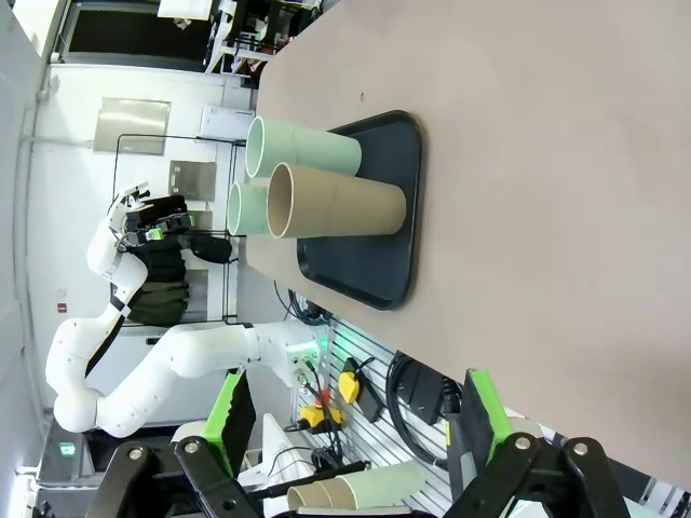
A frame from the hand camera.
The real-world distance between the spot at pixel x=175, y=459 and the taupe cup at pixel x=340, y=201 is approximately 0.36 metres.
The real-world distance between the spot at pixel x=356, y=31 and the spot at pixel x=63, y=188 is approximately 4.08 metres.
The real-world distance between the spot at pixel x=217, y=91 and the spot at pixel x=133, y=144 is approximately 1.11 metres.
